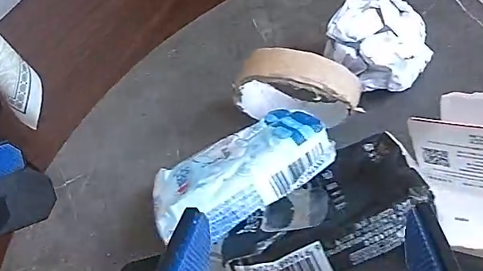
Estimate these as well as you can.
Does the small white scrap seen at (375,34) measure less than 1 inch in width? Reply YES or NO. NO
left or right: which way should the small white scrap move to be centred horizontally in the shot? left
